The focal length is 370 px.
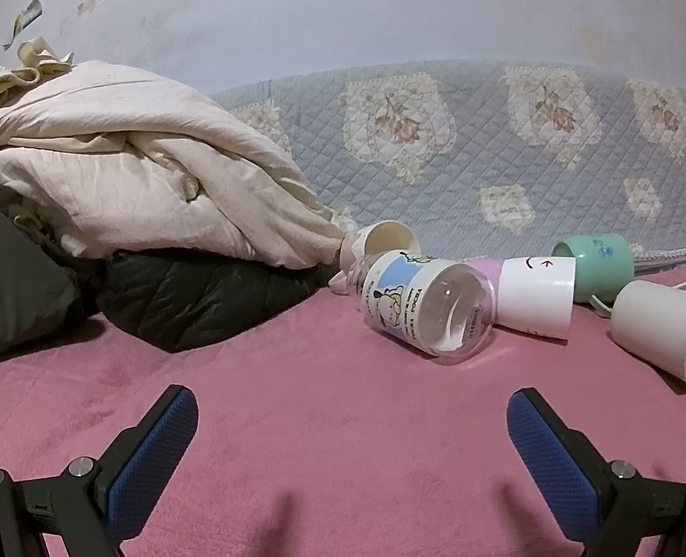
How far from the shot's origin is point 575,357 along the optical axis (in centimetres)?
27.1

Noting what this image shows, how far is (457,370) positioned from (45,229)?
498 millimetres

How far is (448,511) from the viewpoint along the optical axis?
147 millimetres

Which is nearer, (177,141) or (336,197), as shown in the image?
(177,141)

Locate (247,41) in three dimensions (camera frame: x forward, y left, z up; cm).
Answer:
(64.0, 20.4, 50.1)

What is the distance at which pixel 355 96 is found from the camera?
0.588 metres

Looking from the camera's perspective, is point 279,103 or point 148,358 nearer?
point 148,358

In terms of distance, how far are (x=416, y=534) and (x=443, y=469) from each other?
1.87 inches

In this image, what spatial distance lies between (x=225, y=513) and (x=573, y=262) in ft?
1.068

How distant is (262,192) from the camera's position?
407mm

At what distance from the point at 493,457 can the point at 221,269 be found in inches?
12.36

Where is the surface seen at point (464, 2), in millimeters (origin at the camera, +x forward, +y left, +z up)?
(558, -242, 560)

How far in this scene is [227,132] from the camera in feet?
1.273

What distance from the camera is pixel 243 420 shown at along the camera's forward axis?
0.748 feet

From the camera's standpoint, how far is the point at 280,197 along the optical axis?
1.396 feet

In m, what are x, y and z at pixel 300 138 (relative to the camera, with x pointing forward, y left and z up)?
(0.610, 0.074, 0.247)

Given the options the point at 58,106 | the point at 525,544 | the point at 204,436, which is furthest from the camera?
the point at 58,106

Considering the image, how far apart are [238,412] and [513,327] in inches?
9.87

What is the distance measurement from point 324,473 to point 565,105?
2.225 feet

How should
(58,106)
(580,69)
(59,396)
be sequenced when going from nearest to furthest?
(59,396) < (58,106) < (580,69)

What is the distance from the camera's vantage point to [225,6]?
622mm

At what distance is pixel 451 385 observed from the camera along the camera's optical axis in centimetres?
25.4

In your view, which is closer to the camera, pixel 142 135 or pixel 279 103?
pixel 142 135
